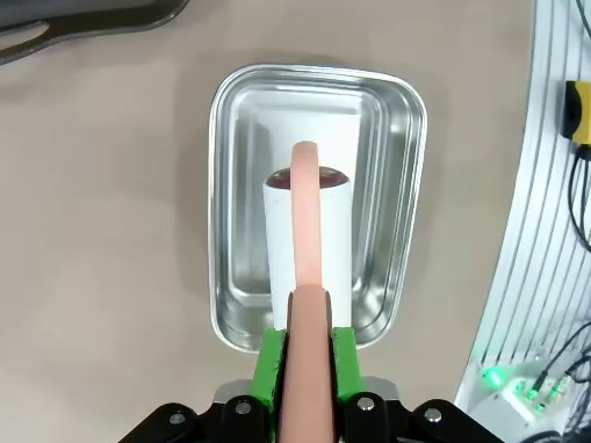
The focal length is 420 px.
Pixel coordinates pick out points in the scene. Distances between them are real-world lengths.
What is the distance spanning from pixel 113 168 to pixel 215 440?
22.9cm

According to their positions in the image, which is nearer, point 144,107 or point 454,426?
point 454,426

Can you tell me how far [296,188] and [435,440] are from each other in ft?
0.357

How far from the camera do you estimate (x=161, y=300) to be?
31.5 centimetres

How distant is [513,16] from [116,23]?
0.291m

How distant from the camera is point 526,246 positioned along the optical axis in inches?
20.58

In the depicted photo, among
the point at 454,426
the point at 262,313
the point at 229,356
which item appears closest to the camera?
the point at 454,426

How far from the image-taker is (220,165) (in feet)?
0.784

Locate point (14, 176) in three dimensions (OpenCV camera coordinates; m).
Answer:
(-0.209, -0.036, 0.265)

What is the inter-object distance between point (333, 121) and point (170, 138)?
114 millimetres

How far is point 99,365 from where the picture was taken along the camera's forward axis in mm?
326

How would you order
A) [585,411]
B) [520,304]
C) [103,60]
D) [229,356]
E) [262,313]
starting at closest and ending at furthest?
[103,60] → [262,313] → [229,356] → [520,304] → [585,411]

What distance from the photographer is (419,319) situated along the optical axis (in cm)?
35.5

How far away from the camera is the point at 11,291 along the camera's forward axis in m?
0.292

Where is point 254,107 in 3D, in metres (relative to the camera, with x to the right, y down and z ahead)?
(-0.027, -0.077, 0.277)

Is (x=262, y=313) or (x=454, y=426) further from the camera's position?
(x=262, y=313)

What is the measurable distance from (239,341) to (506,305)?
0.443 m

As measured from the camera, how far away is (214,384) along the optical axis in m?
0.347

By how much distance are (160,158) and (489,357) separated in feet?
1.817

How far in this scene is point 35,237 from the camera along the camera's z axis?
0.282 metres

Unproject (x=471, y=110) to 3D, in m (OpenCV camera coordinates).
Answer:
(0.136, -0.087, 0.300)

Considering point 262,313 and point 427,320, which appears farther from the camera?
point 427,320

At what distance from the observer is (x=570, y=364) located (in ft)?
1.935
